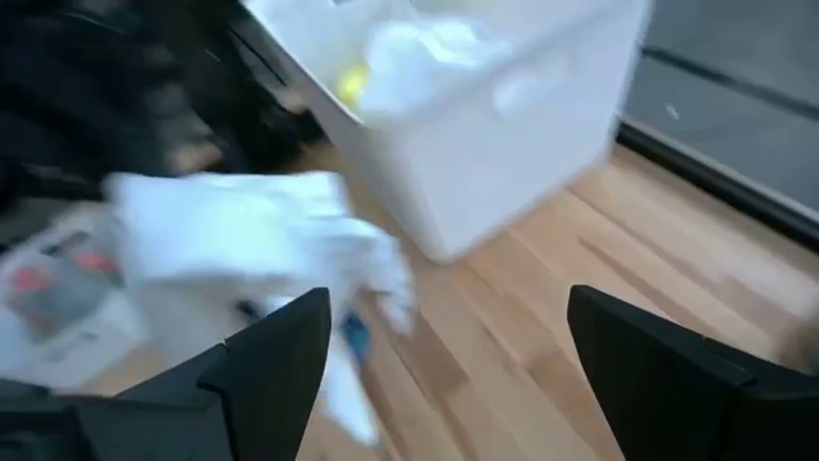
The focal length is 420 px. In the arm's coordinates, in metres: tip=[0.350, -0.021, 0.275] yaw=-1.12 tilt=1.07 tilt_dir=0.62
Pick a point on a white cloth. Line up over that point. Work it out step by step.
White cloth: at (234, 237)
Spot straight below the gripper: below the image
Offset right in the image ≈ -0.087 m
Offset up in the image ≈ 0.043 m
Image right, in the arm's axes = (cos(yaw), sin(yaw)) = (cos(-1.12), sin(-1.12)) = (0.436, -0.900)
Image up, in the arm's axes = (-sin(yaw), cos(yaw)) = (0.900, 0.436)
Move = offset right · image right + offset up · image up = -0.087 · (0.436, -0.900) + 0.043 · (0.900, 0.436) = (0.001, 0.097) m
Target = tip + move = (0.350, -0.021) + (0.001, 0.097) = (0.351, 0.076) m
Length of the move = √(0.001² + 0.097²) = 0.097 m
Already lined up (within 0.02 m)? 0.097 ≥ 0.02, so no
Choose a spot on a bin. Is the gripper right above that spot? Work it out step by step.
Bin: at (458, 160)
Spot straight below the gripper: below the image
Offset right in the image ≈ -0.017 m
Offset up in the image ≈ 0.212 m
Image right, in the arm's axes = (cos(yaw), sin(yaw)) = (cos(-1.12), sin(-1.12)) = (0.436, -0.900)
Image up, in the arm's axes = (-sin(yaw), cos(yaw)) = (0.900, 0.436)
Move = offset right · image right + offset up · image up = -0.017 · (0.436, -0.900) + 0.212 · (0.900, 0.436) = (0.183, 0.108) m
Target = tip + move = (0.350, -0.021) + (0.183, 0.108) = (0.533, 0.087) m
Length of the move = √(0.183² + 0.108²) = 0.212 m
Lined up (within 0.02 m)? 0.212 ≥ 0.02, so no
